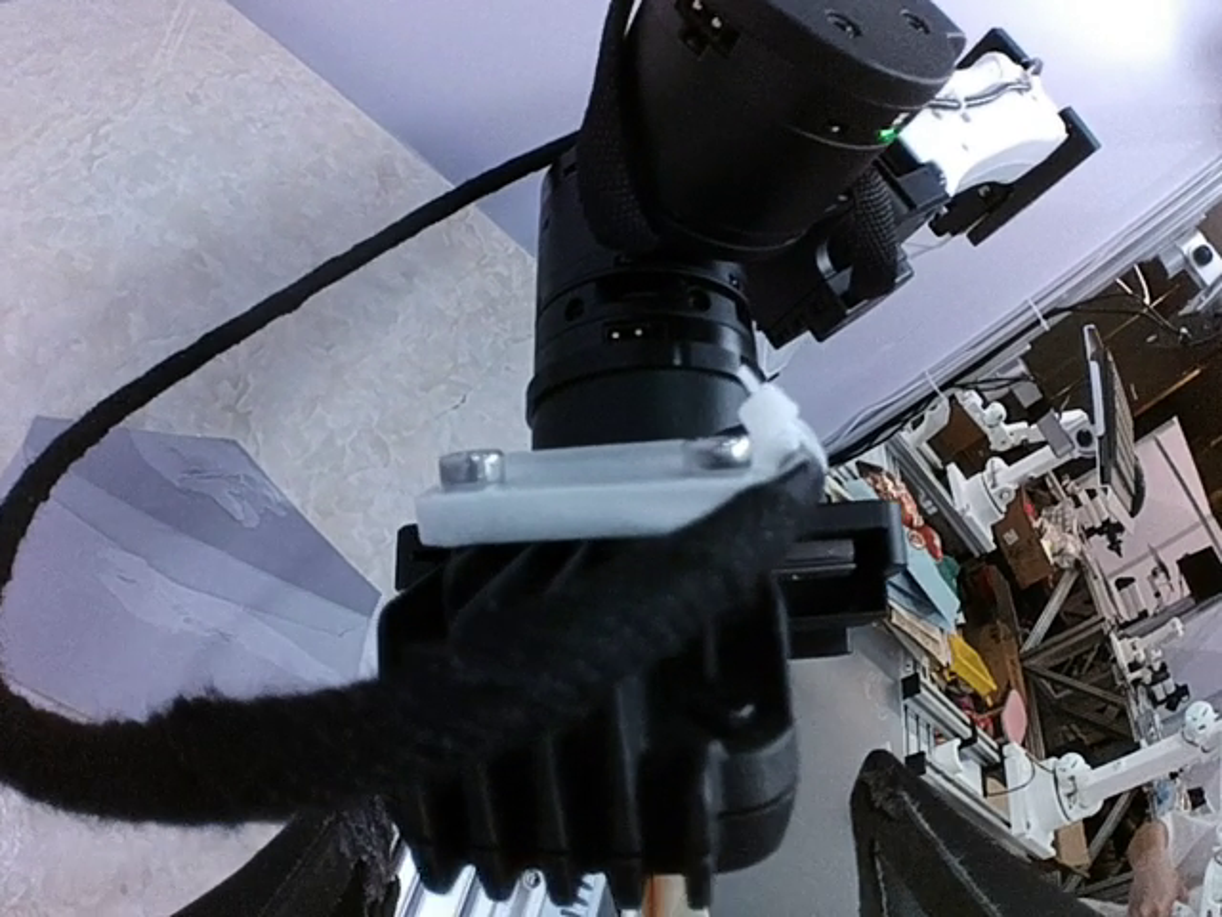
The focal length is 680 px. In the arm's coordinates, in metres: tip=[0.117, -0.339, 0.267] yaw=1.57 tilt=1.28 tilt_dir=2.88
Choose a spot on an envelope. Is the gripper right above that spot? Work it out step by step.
Envelope: at (134, 554)
Where the gripper would land: (253, 862)
Gap right in the picture ≈ -0.097 m
Gap up in the picture ≈ 0.128 m
Picture right, in the arm's axes = (cos(yaw), sin(yaw)) = (cos(1.57), sin(1.57)) = (0.001, 1.000)
Picture up, in the arm's axes = (-sin(yaw), cos(yaw)) = (-1.000, 0.001)
Move = gap right × picture right + gap up × picture up = -0.097 × (0.001, 1.000) + 0.128 × (-1.000, 0.001) = (-0.128, -0.097) m
Target = tip + move = (0.117, -0.339) + (-0.128, -0.097) = (-0.011, -0.436) m
Distance to move = √((-0.128)² + (-0.097)²) = 0.161 m
Lined up (within 0.02 m)? 0.161 ≥ 0.02, so no
